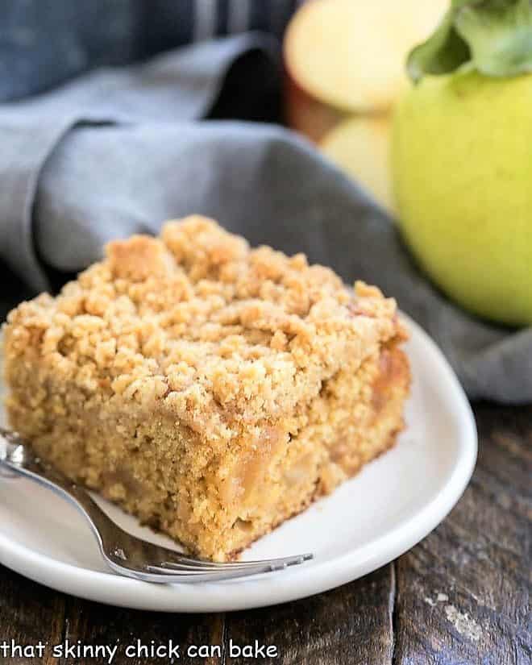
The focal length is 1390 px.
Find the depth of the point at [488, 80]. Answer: About 0.349 m from the camera.
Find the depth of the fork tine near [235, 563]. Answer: About 0.282 m from the camera.
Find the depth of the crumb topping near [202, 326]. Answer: About 0.312 m from the camera.
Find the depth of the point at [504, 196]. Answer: About 0.347 m from the camera.
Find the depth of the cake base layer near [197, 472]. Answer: About 0.287 m from the camera.
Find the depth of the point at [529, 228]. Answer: About 0.347 m from the camera.
